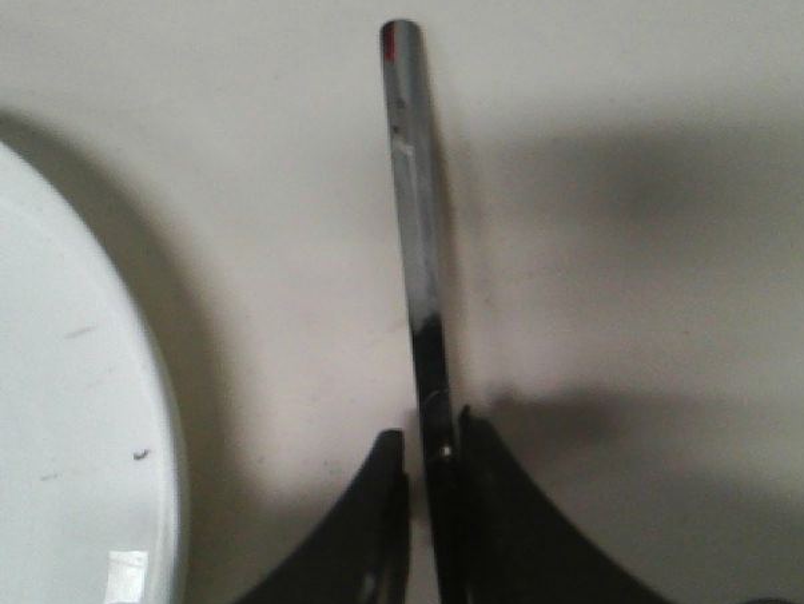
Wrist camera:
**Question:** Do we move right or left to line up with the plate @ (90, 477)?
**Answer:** left

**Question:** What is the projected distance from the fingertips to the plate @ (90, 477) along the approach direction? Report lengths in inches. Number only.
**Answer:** 0.7

